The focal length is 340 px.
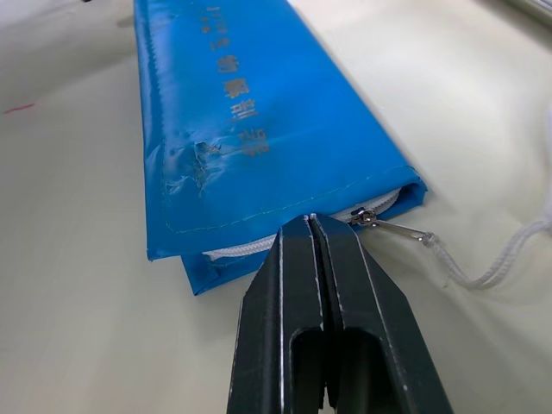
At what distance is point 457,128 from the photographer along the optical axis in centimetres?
12.3

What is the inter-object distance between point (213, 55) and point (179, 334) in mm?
117

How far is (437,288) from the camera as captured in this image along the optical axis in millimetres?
96

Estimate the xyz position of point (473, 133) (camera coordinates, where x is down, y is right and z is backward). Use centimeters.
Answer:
(-2.6, 7.3, -12.2)

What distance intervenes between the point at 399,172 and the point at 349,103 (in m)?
0.04

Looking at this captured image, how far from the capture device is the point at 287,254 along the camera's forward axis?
0.239 feet

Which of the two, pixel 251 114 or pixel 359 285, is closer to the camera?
pixel 359 285

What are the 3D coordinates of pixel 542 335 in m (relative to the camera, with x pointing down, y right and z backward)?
(0.034, 0.070, -0.086)

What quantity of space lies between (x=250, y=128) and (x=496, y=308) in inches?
3.68

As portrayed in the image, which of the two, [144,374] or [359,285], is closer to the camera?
[359,285]

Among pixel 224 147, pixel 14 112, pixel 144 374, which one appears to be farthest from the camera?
pixel 14 112

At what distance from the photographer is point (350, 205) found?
0.336 feet

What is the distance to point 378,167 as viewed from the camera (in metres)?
0.11

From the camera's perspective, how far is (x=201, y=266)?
10.2 centimetres

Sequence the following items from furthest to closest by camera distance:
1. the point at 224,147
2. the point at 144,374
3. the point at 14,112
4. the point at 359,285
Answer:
the point at 14,112 → the point at 224,147 → the point at 144,374 → the point at 359,285

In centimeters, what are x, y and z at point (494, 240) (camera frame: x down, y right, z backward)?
(1.1, 6.7, -10.1)

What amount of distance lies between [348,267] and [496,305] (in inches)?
2.20

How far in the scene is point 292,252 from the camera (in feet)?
0.24

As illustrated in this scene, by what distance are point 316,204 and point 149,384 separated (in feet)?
0.22

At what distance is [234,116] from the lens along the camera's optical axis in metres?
0.13

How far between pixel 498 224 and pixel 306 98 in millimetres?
78

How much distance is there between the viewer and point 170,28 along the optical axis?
172mm
